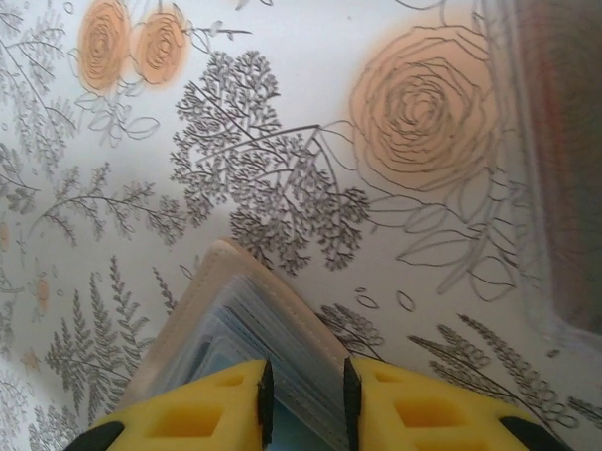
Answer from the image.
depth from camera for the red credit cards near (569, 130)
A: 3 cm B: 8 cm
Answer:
B
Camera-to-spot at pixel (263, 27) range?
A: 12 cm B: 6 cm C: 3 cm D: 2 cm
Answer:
A
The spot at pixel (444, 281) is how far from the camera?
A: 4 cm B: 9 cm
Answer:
B
